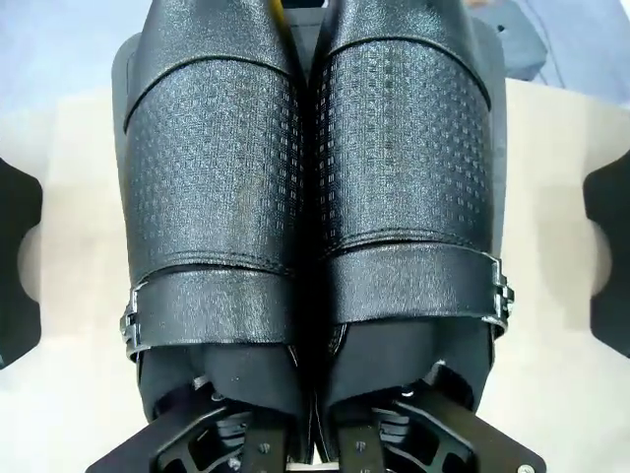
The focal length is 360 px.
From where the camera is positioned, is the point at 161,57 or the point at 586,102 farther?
the point at 586,102

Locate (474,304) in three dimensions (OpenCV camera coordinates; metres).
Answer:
(0.045, 0.018, 0.092)

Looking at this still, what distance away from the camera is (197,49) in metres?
0.097

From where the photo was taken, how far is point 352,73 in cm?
10.2

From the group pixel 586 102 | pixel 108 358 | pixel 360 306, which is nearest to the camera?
pixel 360 306

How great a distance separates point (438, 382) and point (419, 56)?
10.3 centimetres

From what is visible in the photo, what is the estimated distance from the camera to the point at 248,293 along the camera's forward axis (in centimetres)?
9.1

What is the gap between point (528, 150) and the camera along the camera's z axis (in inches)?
11.59

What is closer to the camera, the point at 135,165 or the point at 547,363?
the point at 135,165

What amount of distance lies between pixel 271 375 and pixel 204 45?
0.331 feet

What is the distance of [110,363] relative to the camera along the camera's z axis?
275 mm

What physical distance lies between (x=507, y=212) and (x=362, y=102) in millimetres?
249

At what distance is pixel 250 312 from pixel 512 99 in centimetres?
33.9

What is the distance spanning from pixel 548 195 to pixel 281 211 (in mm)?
305

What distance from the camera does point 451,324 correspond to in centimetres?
9.5

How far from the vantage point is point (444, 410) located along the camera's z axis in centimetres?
9.0

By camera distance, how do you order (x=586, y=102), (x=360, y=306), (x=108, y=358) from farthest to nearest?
1. (x=586, y=102)
2. (x=108, y=358)
3. (x=360, y=306)

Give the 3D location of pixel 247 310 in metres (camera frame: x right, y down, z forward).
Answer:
(-0.017, 0.018, 0.090)

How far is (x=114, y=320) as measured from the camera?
278 mm

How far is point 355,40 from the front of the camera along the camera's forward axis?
101 millimetres

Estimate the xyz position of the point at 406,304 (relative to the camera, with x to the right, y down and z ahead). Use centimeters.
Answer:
(2.3, 1.6, 8.9)

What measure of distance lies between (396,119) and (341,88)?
21 millimetres
